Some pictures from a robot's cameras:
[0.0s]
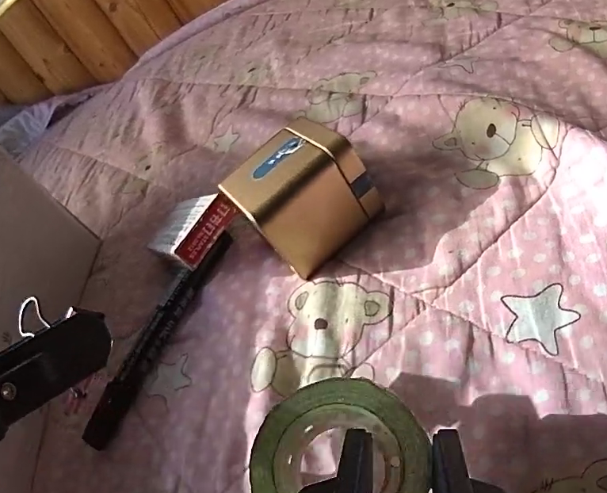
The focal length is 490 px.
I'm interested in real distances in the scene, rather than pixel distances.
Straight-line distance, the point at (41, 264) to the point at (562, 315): 30.8 cm.
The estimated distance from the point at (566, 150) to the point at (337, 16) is 29.8 cm.
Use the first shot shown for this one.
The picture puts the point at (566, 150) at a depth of 18.7 cm.
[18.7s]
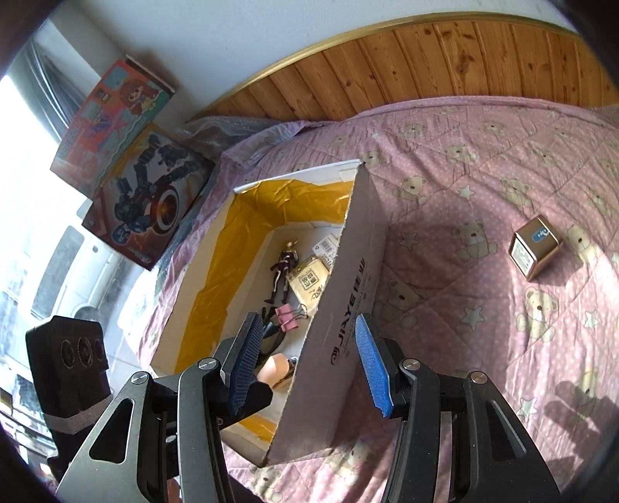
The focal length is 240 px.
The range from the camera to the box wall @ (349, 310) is 21.3 cm.
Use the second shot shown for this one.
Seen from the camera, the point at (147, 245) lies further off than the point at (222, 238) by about 31.4 cm.
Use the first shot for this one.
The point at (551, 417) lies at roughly 13.5 cm from the camera.
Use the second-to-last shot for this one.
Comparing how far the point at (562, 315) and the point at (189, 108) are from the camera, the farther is the point at (189, 108).
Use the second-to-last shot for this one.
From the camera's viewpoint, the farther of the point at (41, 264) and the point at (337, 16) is the point at (337, 16).
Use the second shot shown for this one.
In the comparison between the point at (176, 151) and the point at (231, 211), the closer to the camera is the point at (231, 211).
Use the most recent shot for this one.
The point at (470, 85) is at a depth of 34.0 cm.
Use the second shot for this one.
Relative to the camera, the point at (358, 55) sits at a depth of 40.3 cm.
